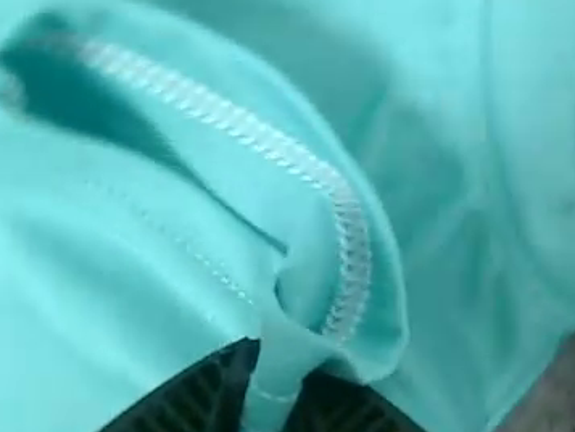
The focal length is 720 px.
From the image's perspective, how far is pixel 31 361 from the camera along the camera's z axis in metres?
0.159

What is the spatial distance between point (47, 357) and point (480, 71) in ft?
0.353

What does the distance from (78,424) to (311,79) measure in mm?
91

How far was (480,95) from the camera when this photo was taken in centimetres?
14.1

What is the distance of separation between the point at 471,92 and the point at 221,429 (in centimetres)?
7.9

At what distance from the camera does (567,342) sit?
170 millimetres

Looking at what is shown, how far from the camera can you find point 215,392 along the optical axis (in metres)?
0.113

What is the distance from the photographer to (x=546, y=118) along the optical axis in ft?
0.455

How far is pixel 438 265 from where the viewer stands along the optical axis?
0.148 m

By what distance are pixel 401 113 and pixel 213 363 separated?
62 millimetres

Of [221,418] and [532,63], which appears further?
[532,63]

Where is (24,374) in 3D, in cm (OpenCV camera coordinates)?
(-5.7, 3.5, 16.0)

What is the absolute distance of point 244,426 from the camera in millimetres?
120

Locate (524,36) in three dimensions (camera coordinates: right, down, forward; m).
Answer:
(0.045, -0.034, 0.137)

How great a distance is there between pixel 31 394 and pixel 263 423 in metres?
0.066

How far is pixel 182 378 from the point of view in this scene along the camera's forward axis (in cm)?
11.5

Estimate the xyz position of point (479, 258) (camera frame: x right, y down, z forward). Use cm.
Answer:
(3.9, 0.9, 14.8)

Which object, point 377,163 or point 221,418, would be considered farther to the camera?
point 377,163

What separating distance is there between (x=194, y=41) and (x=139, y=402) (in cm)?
6.3

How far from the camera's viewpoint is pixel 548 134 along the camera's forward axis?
0.139m
